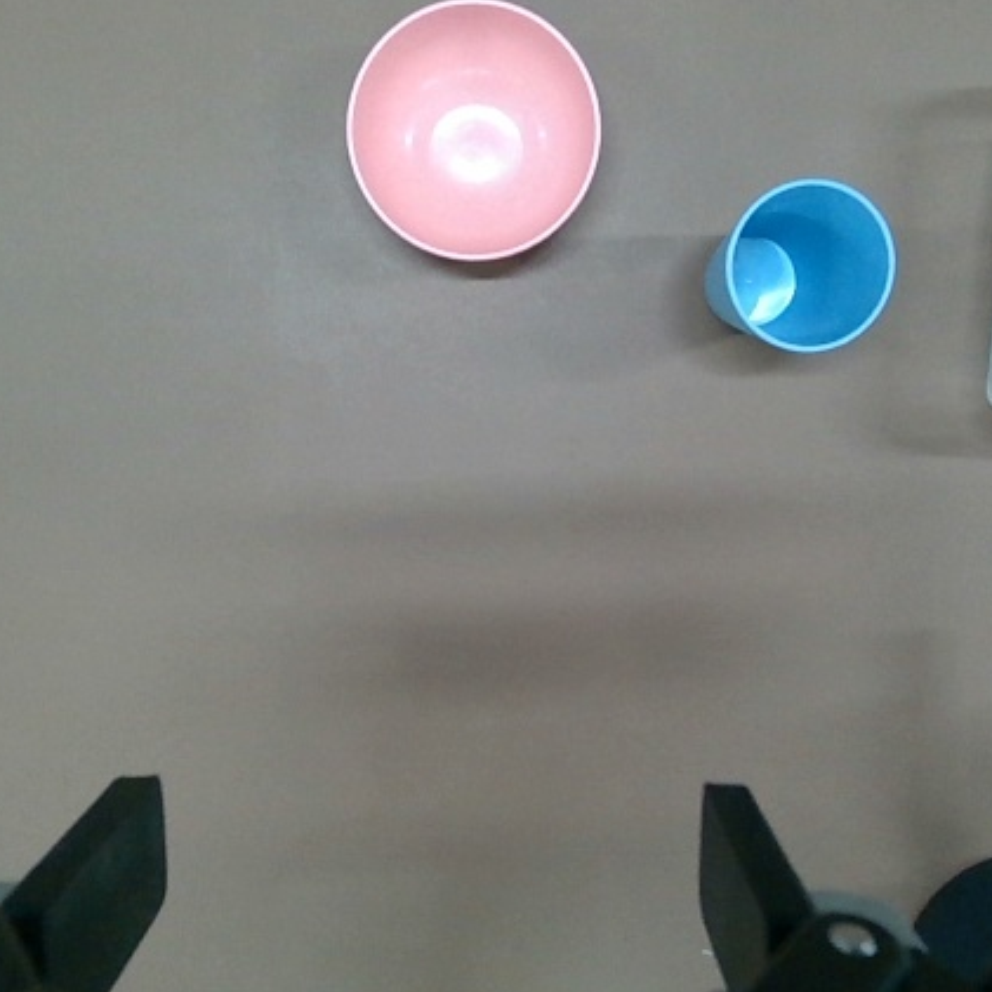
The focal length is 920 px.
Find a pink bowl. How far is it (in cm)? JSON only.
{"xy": [472, 102], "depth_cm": 51.8}
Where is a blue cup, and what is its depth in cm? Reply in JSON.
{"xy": [802, 276], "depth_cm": 53.5}
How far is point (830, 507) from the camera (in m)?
0.567
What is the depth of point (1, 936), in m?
0.106
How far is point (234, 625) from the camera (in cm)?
57.1
